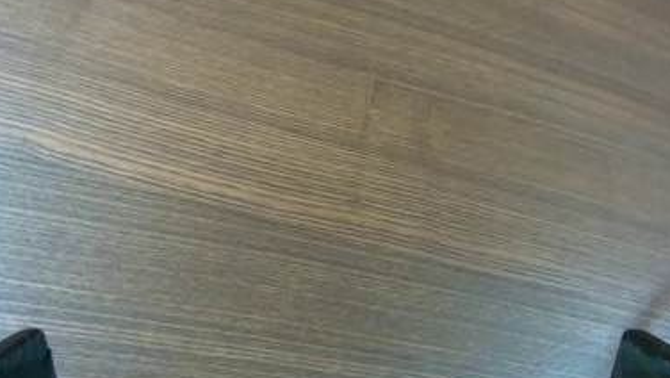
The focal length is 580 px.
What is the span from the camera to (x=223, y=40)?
0.318 m

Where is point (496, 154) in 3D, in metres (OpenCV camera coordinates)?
(0.098, -0.021, 0.352)

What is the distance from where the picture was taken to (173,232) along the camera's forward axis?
272mm

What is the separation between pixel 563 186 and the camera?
361mm

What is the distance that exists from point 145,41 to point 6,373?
0.247 meters

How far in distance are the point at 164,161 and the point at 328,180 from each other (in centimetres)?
8.4

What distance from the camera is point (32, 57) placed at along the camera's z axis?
279mm

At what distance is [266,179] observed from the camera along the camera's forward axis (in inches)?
11.69

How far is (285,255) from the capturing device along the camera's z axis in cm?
28.7

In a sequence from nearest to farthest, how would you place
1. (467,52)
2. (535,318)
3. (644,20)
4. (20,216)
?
(20,216) < (535,318) < (467,52) < (644,20)

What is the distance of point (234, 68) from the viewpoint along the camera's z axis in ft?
1.028

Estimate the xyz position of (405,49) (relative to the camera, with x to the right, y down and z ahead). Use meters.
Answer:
(0.044, -0.088, 0.358)

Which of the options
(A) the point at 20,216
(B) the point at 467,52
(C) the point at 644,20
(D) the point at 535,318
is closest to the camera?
(A) the point at 20,216

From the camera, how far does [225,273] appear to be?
10.77 inches

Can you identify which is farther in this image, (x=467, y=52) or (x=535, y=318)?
(x=467, y=52)

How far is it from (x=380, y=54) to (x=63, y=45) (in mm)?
176

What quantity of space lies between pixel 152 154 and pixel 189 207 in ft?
0.107

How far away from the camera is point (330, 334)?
280 mm

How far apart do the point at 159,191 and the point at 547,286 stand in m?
0.218

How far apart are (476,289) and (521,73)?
15.6 cm

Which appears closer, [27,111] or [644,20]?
[27,111]

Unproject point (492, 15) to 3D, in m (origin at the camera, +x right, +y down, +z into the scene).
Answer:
(0.110, -0.121, 0.394)
